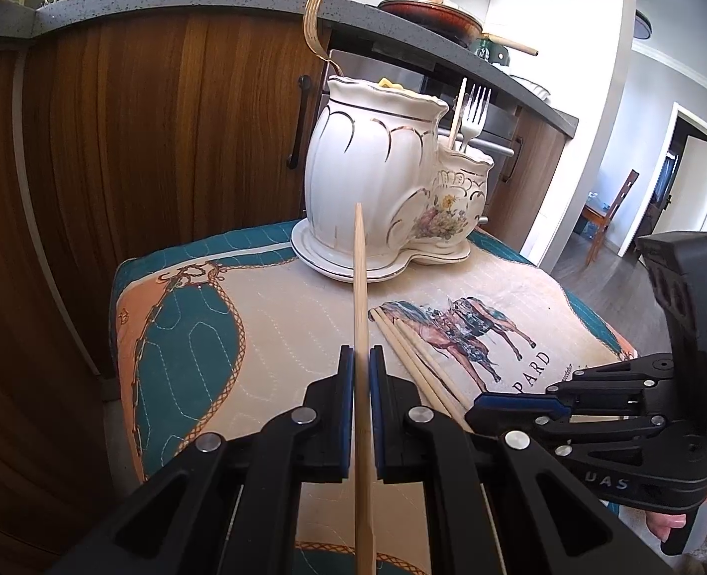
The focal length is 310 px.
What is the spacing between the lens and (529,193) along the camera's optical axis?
95.4 centimetres

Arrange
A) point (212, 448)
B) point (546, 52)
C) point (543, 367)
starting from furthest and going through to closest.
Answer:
point (546, 52), point (543, 367), point (212, 448)

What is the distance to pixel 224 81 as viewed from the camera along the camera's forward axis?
0.322 meters

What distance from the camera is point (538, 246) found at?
1124mm

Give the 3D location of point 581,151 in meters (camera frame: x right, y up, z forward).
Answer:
(0.874, 0.519, 0.847)

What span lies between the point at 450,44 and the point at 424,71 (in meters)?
0.176

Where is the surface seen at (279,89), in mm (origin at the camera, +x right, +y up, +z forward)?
(-110, 288, 372)

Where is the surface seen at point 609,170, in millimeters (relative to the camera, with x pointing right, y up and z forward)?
(2875, 1302, 2343)

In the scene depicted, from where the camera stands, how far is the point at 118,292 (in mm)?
192

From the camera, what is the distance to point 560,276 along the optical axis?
164.0cm

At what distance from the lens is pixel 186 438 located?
11.8 cm

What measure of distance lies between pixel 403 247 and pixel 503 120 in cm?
65.8

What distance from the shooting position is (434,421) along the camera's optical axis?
75mm

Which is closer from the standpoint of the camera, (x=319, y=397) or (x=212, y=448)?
(x=212, y=448)

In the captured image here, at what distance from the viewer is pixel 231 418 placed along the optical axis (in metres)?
0.137

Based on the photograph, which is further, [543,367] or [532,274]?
[532,274]

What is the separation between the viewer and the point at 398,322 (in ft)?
0.733

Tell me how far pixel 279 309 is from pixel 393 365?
3.37 inches

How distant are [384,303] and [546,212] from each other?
1.163 meters

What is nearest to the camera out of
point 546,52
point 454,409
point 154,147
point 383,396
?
point 383,396

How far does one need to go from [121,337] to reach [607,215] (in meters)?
2.666

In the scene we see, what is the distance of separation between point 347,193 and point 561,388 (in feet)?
0.586

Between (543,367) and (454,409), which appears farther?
(543,367)
